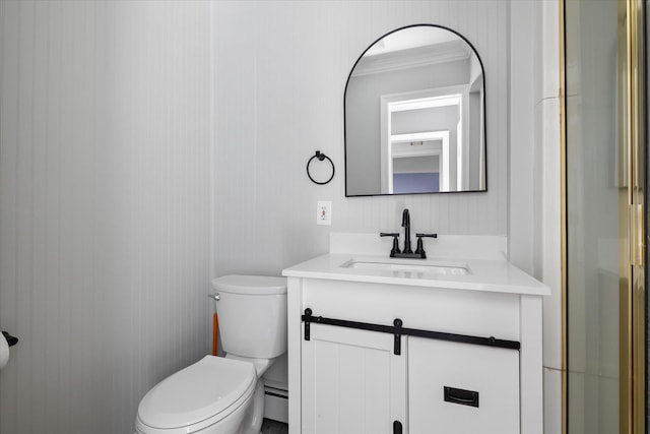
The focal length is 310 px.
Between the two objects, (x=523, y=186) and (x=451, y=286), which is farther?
(x=523, y=186)

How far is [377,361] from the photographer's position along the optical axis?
3.43 ft

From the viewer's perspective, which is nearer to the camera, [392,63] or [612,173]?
[612,173]

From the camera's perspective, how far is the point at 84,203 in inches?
47.0

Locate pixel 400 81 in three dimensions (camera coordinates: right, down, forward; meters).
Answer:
(0.37, -0.65, 1.49)

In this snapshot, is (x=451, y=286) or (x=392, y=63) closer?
(x=451, y=286)

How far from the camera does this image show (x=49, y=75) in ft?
3.55

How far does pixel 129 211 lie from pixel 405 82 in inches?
55.4

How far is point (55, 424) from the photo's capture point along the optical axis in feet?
3.61

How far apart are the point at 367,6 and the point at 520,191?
116 centimetres

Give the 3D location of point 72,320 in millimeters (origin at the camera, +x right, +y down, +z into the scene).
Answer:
(-945, 388, 1148)

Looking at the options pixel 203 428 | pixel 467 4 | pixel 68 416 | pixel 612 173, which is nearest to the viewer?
pixel 612 173

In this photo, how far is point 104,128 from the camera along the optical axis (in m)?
1.26

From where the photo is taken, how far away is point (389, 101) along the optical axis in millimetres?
1503

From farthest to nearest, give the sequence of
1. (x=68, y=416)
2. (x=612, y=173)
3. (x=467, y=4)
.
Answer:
1. (x=467, y=4)
2. (x=68, y=416)
3. (x=612, y=173)

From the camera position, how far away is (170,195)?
5.16 ft

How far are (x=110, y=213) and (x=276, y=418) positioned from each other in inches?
52.2

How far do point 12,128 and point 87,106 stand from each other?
27 cm

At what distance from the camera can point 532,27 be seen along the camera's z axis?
4.08ft

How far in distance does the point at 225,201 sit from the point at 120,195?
605 mm

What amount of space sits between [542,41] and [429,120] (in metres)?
0.48

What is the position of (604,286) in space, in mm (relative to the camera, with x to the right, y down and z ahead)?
(735, 181, 806)

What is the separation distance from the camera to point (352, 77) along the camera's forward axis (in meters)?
1.55
